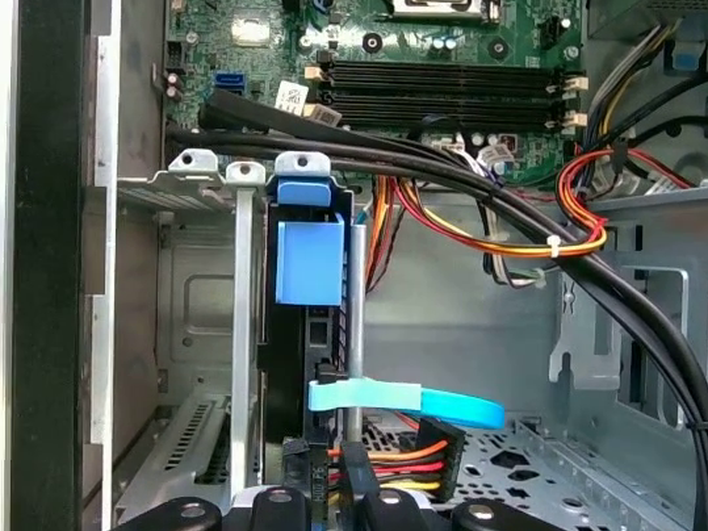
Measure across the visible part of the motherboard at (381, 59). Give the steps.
Physical size ≈ 24.2 cm
Edges: (166, 59), (579, 59)
Apparent size = 579 − 166 = 413 px
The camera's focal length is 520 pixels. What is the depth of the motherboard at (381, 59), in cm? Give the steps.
Distance from the camera = focal length × physical size / apparent size = 520 × 24.2 / 413 = 30.5 cm
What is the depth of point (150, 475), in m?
0.20
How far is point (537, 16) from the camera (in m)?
0.30
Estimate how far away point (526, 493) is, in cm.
23.6
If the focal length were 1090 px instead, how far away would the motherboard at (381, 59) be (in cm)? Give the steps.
Distance from the camera = focal length × physical size / apparent size = 1090 × 24.2 / 413 = 63.9 cm
